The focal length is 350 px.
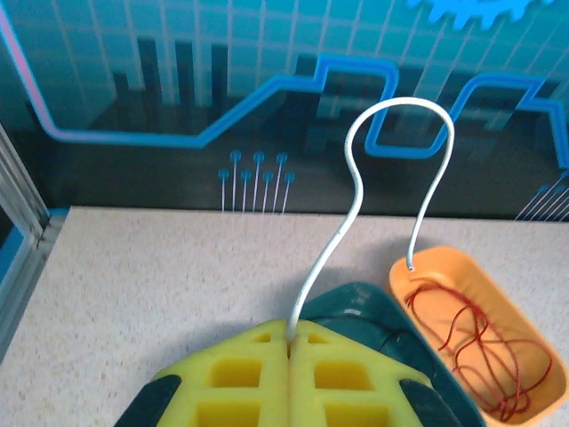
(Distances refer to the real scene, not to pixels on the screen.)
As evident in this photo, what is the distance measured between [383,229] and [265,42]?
395mm

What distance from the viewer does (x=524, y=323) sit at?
1.588ft

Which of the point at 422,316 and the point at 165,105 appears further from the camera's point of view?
the point at 422,316

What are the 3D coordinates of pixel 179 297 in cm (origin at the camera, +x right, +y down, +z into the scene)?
(-15.5, 12.4, 50.8)

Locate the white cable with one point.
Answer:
(354, 170)

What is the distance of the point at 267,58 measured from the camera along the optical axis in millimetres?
436

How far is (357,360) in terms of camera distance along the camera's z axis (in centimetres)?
7.0

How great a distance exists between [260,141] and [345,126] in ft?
0.426

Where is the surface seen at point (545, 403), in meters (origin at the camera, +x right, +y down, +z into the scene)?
(0.326, 0.238, 0.429)

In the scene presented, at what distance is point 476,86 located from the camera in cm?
49.1

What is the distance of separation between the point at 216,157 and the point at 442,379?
1.435 ft

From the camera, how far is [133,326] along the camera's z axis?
0.471 metres

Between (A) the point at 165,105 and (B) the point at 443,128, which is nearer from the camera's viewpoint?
(A) the point at 165,105

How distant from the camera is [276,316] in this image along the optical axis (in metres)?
0.509

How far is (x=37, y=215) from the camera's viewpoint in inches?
22.60

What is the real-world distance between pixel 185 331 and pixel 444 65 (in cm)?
50.6

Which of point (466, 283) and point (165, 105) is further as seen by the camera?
point (466, 283)

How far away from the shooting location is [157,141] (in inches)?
20.24
